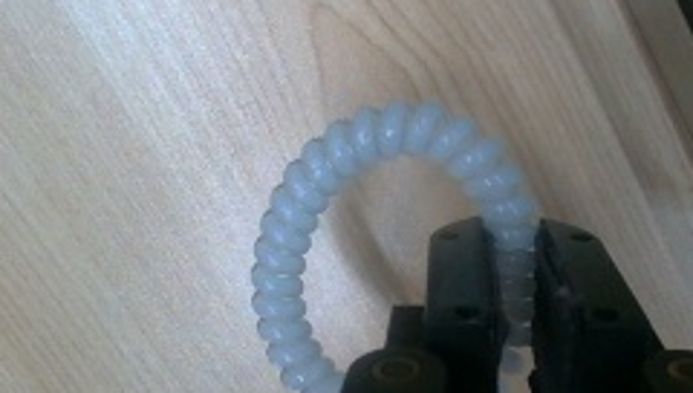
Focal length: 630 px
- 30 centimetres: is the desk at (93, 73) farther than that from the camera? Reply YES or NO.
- NO
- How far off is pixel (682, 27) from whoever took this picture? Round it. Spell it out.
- Thirteen centimetres
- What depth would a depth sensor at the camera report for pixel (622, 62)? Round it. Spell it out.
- Thirteen centimetres
